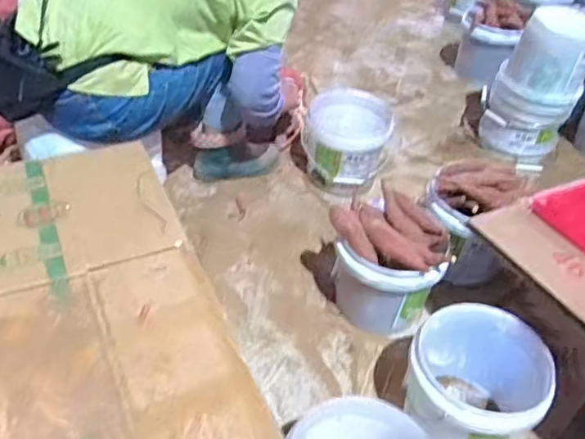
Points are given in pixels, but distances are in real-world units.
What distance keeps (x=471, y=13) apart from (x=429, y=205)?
1.025 m

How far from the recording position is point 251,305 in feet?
3.915

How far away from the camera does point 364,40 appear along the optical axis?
2202 mm

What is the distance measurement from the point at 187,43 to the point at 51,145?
37.6 cm

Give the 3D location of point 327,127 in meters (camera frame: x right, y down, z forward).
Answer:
(0.087, -0.227, 1.419)

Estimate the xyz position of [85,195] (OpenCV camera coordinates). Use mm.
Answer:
(-338, -39, 922)

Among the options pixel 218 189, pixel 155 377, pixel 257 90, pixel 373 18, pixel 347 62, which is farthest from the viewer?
pixel 373 18

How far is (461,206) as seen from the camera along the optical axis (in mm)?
1148

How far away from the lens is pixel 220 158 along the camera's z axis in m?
1.439

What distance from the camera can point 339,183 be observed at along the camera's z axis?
1.433 metres

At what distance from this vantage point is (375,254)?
1026 mm

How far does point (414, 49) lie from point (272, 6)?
1.221 meters

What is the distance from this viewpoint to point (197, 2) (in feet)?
3.547

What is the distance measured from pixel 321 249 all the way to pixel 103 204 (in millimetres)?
589

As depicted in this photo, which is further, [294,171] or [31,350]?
[294,171]

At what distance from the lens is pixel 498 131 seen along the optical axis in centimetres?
164.6

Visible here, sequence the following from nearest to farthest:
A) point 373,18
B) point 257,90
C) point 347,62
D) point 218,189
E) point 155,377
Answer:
1. point 155,377
2. point 257,90
3. point 218,189
4. point 347,62
5. point 373,18

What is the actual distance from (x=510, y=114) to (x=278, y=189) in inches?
27.33

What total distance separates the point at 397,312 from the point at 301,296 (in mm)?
217

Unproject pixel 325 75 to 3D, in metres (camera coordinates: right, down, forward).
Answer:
(0.111, -0.489, 1.960)

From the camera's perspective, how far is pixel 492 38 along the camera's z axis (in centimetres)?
189.9

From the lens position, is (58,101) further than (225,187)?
No

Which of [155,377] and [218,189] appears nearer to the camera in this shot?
[155,377]
